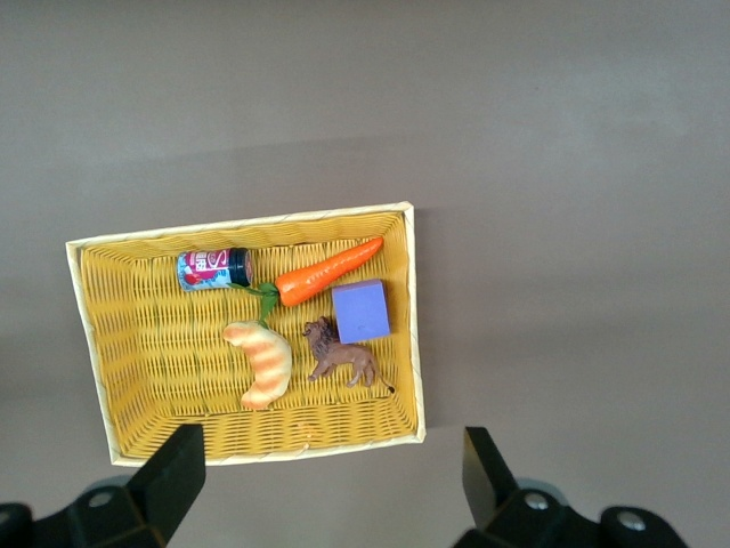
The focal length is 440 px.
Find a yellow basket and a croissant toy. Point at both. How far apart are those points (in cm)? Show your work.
Yellow basket: pixel (91, 341), depth ≈ 50.6 cm
Croissant toy: pixel (259, 363), depth ≈ 54.1 cm
Gap in the image plane ≈ 18.9 cm
Depth gap = 54.1 − 50.6 = 3.5 cm
Distance = √(gap in the image plane² + depth gap²) = √(18.9² + 3.5²) = 19.2 cm
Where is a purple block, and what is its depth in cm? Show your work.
Location: (362, 312)
Opposite edges: (356, 282), (367, 340)
Size in pixels = √((367 − 356)² + (340 − 282)²) = 59 px
Real size ≈ 6.9 cm
Depth = focal length × real size ÷ size in pixels = 440 × 6.9 ÷ 59 = 51.5 cm
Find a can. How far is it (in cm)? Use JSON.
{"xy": [211, 270], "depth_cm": 51.0}
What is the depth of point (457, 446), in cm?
61.0
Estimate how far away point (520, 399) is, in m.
0.602
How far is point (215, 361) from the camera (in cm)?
57.7
